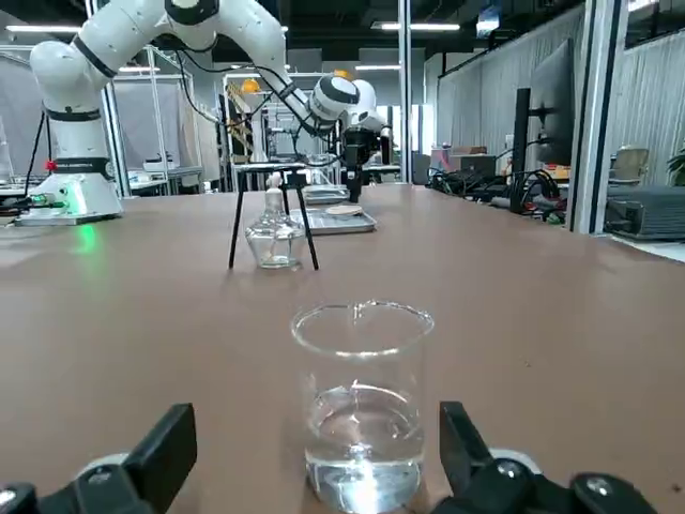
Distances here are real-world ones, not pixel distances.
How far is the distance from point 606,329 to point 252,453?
28.0cm

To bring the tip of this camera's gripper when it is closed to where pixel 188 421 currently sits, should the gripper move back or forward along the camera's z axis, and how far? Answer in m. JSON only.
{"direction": "back", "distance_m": 0.023}

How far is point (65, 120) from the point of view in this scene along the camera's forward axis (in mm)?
937

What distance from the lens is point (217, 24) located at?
2.806ft

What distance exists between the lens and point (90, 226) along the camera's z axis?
37.16 inches

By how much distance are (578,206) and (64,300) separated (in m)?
0.69

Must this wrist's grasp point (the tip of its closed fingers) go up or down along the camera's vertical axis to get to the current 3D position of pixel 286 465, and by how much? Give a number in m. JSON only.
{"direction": "down", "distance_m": 0.042}

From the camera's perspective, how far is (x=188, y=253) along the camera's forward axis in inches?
24.96

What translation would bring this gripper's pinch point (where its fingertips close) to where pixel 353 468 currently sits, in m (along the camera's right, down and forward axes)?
(0.012, 0.027, 0.005)

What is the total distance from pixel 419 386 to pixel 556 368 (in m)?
0.09

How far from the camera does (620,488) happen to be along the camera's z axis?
0.288 ft

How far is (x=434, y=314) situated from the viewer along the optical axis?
36.4cm

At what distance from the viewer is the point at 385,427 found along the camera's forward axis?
0.634ft

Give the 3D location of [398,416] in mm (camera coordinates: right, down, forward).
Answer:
(28, 79, 209)

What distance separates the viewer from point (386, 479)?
0.533 feet

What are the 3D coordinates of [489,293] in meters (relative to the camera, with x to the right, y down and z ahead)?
(0.144, 0.035, 0.409)

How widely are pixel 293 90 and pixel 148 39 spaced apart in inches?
13.66

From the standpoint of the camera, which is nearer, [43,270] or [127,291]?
[127,291]

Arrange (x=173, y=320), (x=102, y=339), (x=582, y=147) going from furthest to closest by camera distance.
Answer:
1. (x=582, y=147)
2. (x=173, y=320)
3. (x=102, y=339)

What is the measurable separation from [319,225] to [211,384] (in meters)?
0.52

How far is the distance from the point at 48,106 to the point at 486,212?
3.293 feet

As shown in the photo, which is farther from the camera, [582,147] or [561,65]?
[561,65]

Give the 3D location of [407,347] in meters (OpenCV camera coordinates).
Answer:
(0.046, 0.064, 0.300)

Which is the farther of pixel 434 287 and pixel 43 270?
pixel 43 270

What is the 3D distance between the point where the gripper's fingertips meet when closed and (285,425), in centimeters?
7.7

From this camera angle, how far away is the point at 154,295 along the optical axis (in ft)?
1.44

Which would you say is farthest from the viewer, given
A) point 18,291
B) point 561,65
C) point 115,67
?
point 561,65
